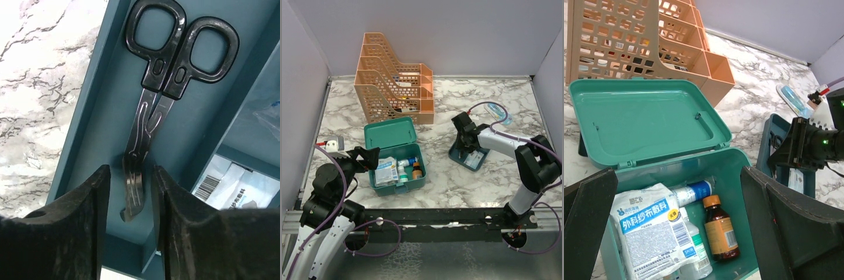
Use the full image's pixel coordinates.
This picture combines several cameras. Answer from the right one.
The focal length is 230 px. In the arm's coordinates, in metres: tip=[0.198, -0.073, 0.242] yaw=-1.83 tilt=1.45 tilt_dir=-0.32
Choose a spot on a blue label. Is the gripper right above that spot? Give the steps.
Blue label: pixel (644, 215)
Going straight down, the gripper lands at: (626, 222)
Offset right in the picture ≈ 0.023 m
Offset up in the picture ≈ 0.012 m
Picture right, in the arm's axes = (cos(yaw), sin(yaw)) = (cos(-1.83), sin(-1.83)) = (-0.256, -0.967)
Picture up, in the arm's axes = (-sin(yaw), cos(yaw)) = (0.967, -0.256)
Move = offset right · picture right + offset up · picture up = 0.023 · (-0.256, -0.967) + 0.012 · (0.967, -0.256) = (0.006, -0.025) m
New position = tip + move = (0.198, -0.073) + (0.006, -0.025) = (0.204, -0.098) m
Length of the move = √(0.006² + (-0.025)²) = 0.026 m
Lined up (within 0.02 m)? 0.026 ≥ 0.02, so no
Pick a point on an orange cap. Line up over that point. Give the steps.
Orange cap: pixel (711, 201)
Going straight down, the gripper lands at: (626, 222)
Offset right in the picture ≈ 0.144 m
Offset up in the picture ≈ 0.057 m
Picture right, in the arm's axes = (cos(yaw), sin(yaw)) = (cos(-1.83), sin(-1.83)) = (-0.256, -0.967)
Picture up, in the arm's axes = (-sin(yaw), cos(yaw)) = (0.967, -0.256)
Move = offset right · picture right + offset up · picture up = 0.144 · (-0.256, -0.967) + 0.057 · (0.967, -0.256) = (0.018, -0.154) m
New position = tip + move = (0.198, -0.073) + (0.018, -0.154) = (0.216, -0.227) m
Length of the move = √(0.018² + (-0.154)²) = 0.155 m
Lined up before moving (within 0.02 m)? 0.155 ≥ 0.02, so no
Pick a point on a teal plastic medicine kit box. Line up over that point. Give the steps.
Teal plastic medicine kit box: pixel (646, 122)
Going straight down, the gripper lands at: (626, 222)
Offset right in the picture ≈ 0.010 m
Offset up in the picture ≈ 0.147 m
Picture right, in the arm's axes = (cos(yaw), sin(yaw)) = (cos(-1.83), sin(-1.83)) = (-0.256, -0.967)
Picture up, in the arm's axes = (-sin(yaw), cos(yaw)) = (0.967, -0.256)
Move = offset right · picture right + offset up · picture up = 0.010 · (-0.256, -0.967) + 0.147 · (0.967, -0.256) = (0.140, -0.047) m
New position = tip + move = (0.198, -0.073) + (0.140, -0.047) = (0.338, -0.120) m
Length of the move = √(0.140² + (-0.047)²) = 0.148 m
Lined up before moving (within 0.02 m)? 0.148 ≥ 0.02, so no
